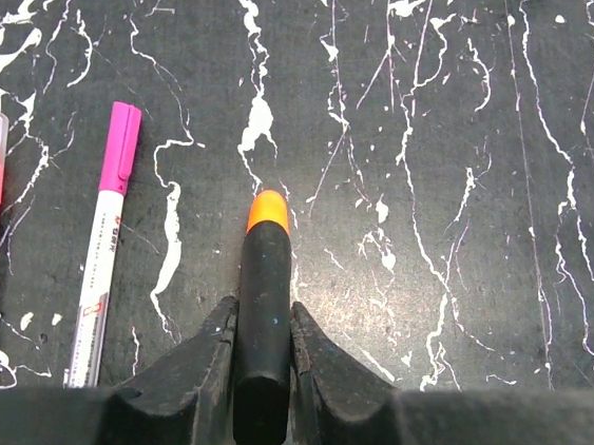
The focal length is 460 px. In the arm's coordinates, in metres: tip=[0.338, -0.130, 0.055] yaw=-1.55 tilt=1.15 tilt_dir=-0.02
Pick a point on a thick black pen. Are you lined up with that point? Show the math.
Thick black pen: pixel (261, 372)
Where the gripper would land if lowered vertically: (263, 310)
Offset right in the image ≈ -0.002 m
Offset up in the image ≈ -0.021 m
Image right, in the arm's axes = (cos(yaw), sin(yaw)) = (cos(-1.55), sin(-1.55)) = (0.021, -1.000)
Image up, in the arm's axes = (-sin(yaw), cos(yaw)) = (1.000, 0.021)
Move = offset right × image right + offset up × image up = -0.002 × (0.021, -1.000) + (-0.021) × (1.000, 0.021) = (-0.021, 0.002) m
Goal = tip + move = (0.338, -0.130) + (-0.021, 0.002) = (0.317, -0.128) m
Distance to move = √((-0.021)² + 0.002²) = 0.021 m
Lined up (within 0.02 m)? 0.021 ≥ 0.02, so no
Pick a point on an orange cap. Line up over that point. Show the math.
Orange cap: pixel (270, 207)
Where the gripper would land if lowered vertically: (263, 310)
Offset right in the image ≈ 0.004 m
Offset up in the image ≈ 0.042 m
Image right, in the arm's axes = (cos(yaw), sin(yaw)) = (cos(-1.55), sin(-1.55)) = (0.021, -1.000)
Image up, in the arm's axes = (-sin(yaw), cos(yaw)) = (1.000, 0.021)
Move = offset right × image right + offset up × image up = 0.004 × (0.021, -1.000) + 0.042 × (1.000, 0.021) = (0.042, -0.003) m
Goal = tip + move = (0.338, -0.130) + (0.042, -0.003) = (0.380, -0.133) m
Distance to move = √(0.042² + (-0.003)²) = 0.042 m
Lined up to begin with (within 0.02 m)? 0.042 ≥ 0.02, so no
